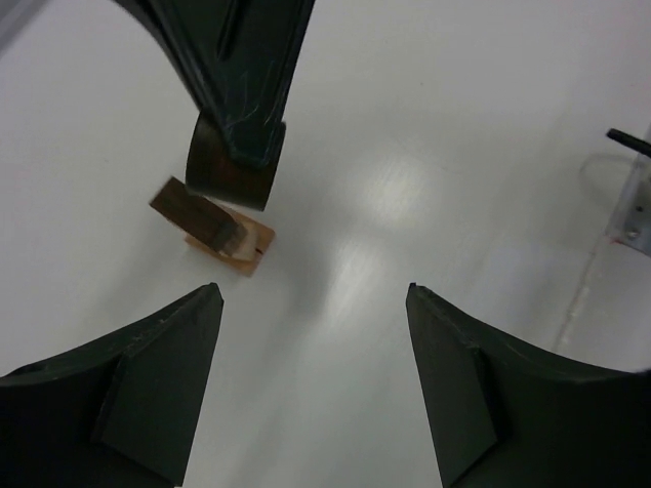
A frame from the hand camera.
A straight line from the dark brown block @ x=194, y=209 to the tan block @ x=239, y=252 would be 7 centimetres long.
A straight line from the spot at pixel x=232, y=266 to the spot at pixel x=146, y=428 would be 31 centimetres long.
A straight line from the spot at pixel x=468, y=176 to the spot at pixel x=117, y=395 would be 40 centimetres long.
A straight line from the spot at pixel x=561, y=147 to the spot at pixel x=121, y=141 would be 48 centimetres long.
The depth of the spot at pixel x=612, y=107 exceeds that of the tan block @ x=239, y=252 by 7 centimetres.
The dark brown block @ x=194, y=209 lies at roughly 31 centimetres from the camera.
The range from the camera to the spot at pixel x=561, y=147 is 42 centimetres.
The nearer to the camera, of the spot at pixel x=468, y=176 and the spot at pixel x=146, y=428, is the spot at pixel x=146, y=428.
